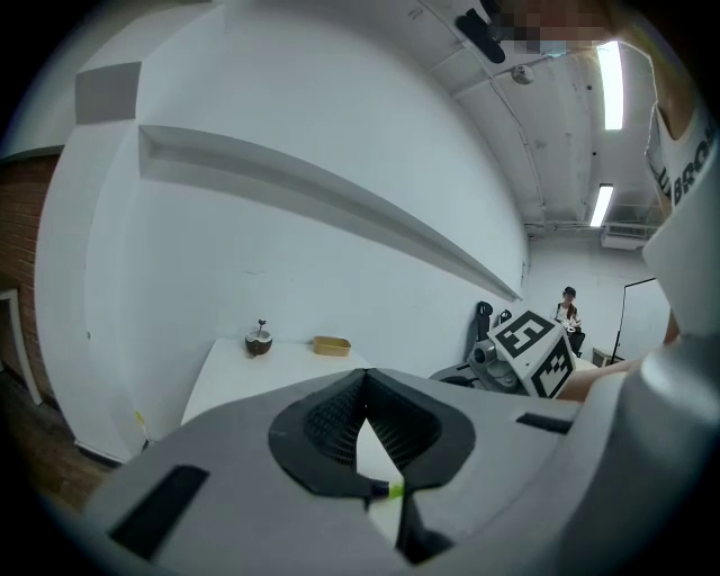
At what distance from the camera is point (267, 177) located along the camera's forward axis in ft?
1.954

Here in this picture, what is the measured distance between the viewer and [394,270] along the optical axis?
1.019 meters

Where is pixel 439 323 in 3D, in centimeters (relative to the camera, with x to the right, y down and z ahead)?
(66.2, 32.8, 137.2)

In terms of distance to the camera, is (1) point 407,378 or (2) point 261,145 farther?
(2) point 261,145

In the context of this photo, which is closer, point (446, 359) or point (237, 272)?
point (237, 272)

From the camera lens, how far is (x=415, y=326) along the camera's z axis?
3.930 feet

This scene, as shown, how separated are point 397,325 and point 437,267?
562 mm

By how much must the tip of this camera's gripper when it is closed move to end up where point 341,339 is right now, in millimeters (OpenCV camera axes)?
(-110, 211, 701)

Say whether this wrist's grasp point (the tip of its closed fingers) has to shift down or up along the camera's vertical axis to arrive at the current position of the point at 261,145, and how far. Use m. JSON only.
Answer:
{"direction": "up", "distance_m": 0.548}

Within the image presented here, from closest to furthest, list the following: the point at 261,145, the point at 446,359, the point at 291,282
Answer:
the point at 261,145 < the point at 291,282 < the point at 446,359

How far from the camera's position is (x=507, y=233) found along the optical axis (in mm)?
2009

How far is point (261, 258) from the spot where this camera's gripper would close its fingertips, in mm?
695

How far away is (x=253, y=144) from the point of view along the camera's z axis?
43.8 cm

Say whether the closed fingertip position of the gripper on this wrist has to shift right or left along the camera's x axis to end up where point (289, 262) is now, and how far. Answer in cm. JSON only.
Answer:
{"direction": "left", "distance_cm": 32.1}

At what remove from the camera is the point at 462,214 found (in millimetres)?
1184

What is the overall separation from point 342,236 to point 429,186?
641 millimetres

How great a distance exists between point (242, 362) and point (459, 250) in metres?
1.492

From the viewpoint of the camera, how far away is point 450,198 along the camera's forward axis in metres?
1.067

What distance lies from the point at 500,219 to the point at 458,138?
3.964 ft

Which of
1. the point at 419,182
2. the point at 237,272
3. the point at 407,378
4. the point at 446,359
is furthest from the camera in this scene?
the point at 446,359

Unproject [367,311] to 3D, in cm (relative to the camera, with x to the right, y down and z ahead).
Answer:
(2.9, 14.4, 94.7)

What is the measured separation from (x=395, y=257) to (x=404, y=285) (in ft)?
0.648

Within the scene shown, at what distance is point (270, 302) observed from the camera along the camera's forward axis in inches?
26.56

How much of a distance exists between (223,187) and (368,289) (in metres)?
0.836

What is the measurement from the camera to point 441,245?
4.001 feet

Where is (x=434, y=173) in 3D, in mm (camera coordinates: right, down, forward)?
(476, -734, 952)

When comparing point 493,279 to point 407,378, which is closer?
point 407,378
